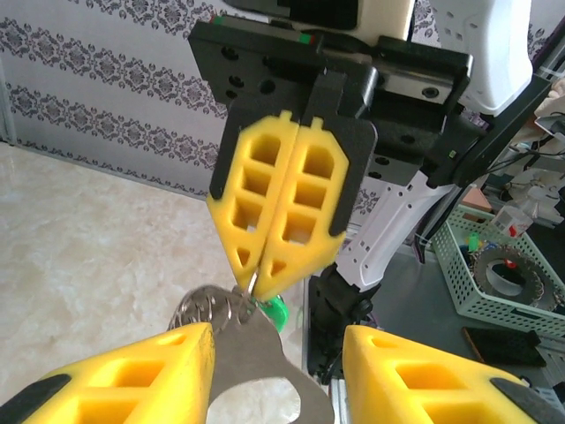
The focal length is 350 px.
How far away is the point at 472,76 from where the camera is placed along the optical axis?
0.304 meters

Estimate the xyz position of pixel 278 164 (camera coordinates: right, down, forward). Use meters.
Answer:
(0.001, -0.017, 0.120)

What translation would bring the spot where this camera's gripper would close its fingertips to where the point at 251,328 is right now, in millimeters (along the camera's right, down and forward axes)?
(-10, 6, 30)

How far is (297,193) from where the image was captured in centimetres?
12.4

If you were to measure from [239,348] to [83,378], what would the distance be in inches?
2.73

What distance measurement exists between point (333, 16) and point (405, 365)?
11.7 cm

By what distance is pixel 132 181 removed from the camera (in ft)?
2.518

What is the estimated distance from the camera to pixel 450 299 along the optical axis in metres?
0.763

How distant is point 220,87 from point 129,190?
2.148ft

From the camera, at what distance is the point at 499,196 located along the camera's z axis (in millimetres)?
1225

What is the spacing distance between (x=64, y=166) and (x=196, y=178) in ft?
0.923

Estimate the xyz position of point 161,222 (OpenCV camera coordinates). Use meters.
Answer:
(-0.230, 0.015, 0.697)

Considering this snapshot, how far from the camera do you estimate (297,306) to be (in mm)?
632

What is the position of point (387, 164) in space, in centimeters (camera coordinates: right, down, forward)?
(5.2, -2.4, 16.4)

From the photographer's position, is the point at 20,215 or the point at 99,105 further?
the point at 99,105

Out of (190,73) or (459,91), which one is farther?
(190,73)

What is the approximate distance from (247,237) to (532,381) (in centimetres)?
79.1

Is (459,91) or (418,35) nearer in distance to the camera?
(459,91)

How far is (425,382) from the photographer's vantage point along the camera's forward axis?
0.074 meters

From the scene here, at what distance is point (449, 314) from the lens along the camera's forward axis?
730 millimetres

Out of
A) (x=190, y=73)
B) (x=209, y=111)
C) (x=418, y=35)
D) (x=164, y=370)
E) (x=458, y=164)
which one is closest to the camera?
(x=164, y=370)

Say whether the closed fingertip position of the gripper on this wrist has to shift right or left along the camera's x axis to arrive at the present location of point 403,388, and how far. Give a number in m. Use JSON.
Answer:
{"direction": "right", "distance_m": 0.022}

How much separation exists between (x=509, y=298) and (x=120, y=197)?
85.5 cm

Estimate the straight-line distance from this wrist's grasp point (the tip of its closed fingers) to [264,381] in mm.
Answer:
470

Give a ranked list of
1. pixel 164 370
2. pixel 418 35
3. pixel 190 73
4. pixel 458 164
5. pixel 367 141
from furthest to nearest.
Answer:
pixel 190 73 → pixel 418 35 → pixel 458 164 → pixel 367 141 → pixel 164 370

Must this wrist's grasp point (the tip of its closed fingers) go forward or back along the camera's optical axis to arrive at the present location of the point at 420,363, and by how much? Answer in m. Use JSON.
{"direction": "back", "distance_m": 0.022}

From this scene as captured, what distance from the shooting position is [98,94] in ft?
2.389
